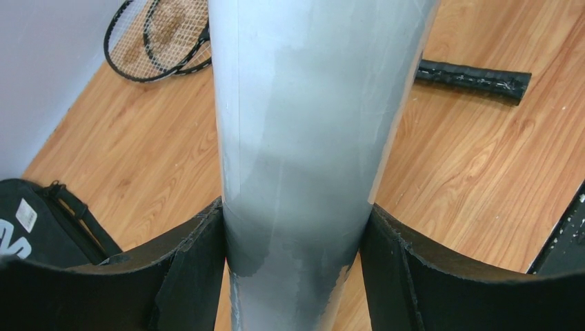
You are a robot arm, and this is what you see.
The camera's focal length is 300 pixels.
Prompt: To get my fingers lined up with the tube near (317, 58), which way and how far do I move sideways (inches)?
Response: Should be 0.2 in to the right.

